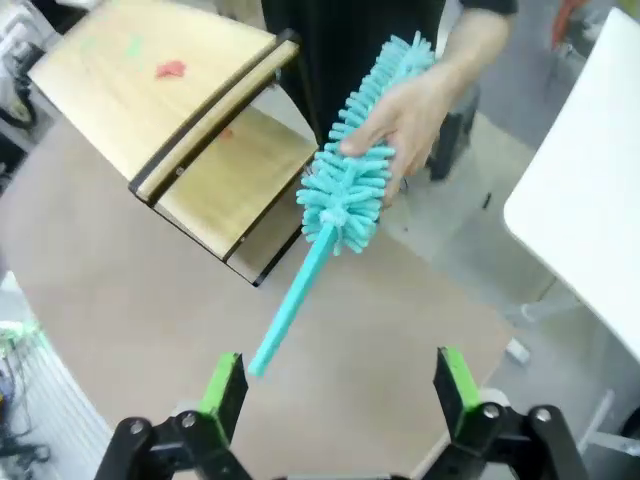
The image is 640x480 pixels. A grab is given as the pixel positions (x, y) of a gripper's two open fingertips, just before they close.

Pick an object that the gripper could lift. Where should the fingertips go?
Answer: [[184, 118], [211, 131]]

